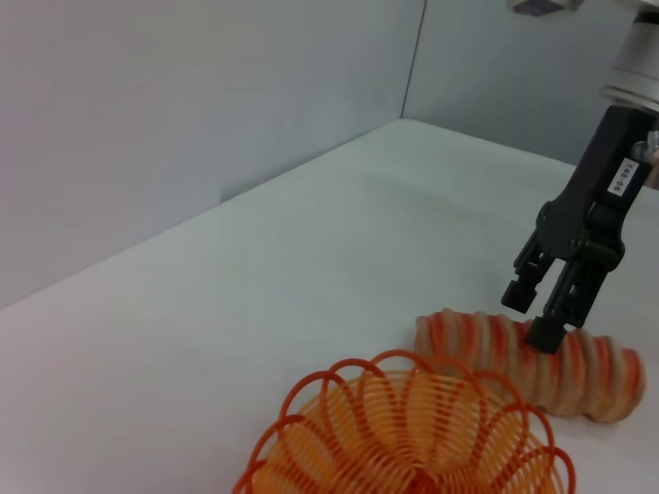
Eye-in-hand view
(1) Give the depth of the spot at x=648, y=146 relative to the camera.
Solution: 349 millimetres
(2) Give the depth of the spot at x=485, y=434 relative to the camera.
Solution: 324 millimetres
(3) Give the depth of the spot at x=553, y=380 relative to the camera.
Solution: 368 millimetres
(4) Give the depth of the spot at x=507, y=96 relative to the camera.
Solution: 815 millimetres
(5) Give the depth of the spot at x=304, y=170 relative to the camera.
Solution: 669 millimetres
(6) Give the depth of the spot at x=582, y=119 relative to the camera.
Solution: 786 millimetres
